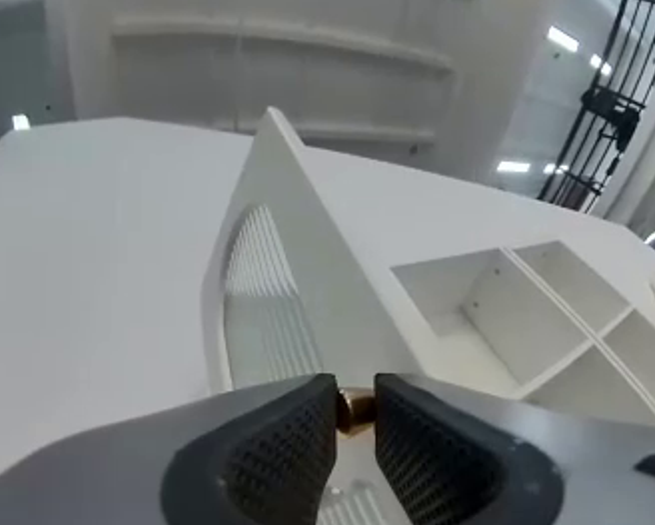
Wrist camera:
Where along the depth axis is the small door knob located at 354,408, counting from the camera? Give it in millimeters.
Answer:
approx. 111 mm
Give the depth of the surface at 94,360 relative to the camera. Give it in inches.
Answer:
approx. 22.2 in
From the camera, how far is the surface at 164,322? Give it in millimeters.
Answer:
approx. 672 mm
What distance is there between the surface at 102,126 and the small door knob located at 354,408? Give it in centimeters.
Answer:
approx. 213.9 cm
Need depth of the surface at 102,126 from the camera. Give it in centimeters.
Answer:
approx. 150.2 cm
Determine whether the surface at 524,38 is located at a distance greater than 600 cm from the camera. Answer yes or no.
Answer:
no
